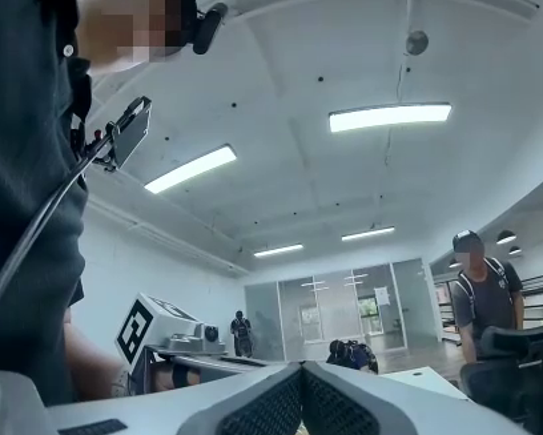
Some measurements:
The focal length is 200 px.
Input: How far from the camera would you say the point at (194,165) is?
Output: ~84.8 in
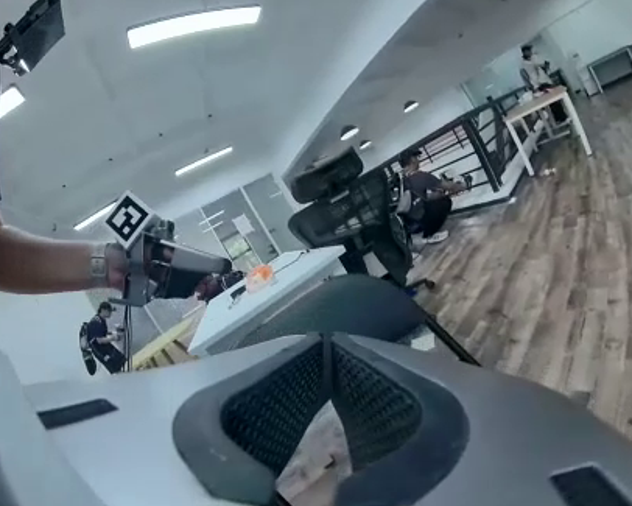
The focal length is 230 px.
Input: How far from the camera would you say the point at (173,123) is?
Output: ~139.3 in
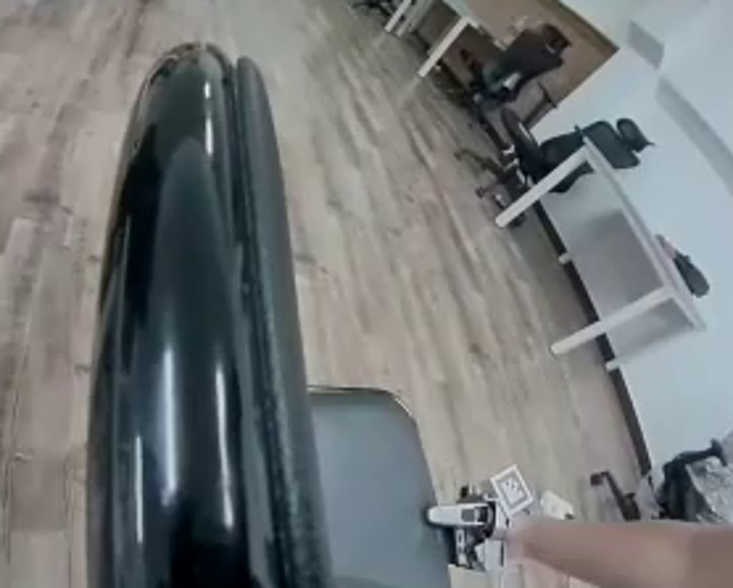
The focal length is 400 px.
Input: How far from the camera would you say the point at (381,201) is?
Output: ~73.9 in
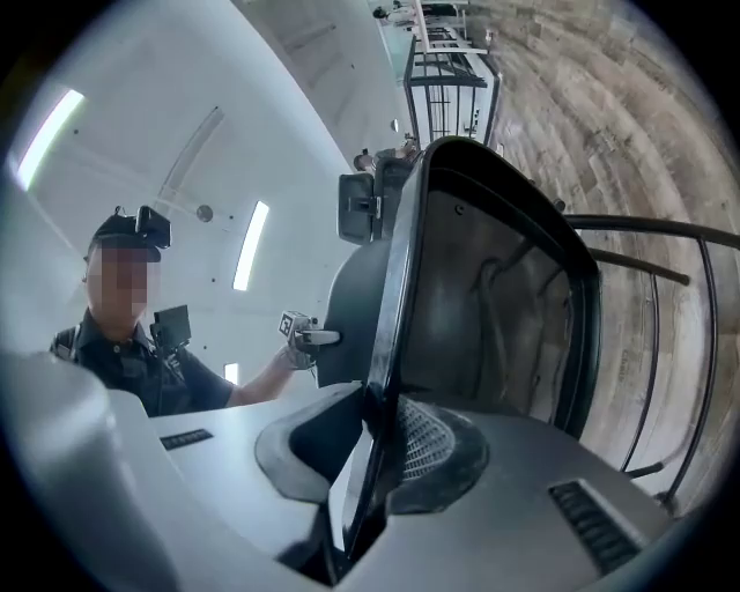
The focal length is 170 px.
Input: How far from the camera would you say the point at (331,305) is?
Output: ~17.5 in
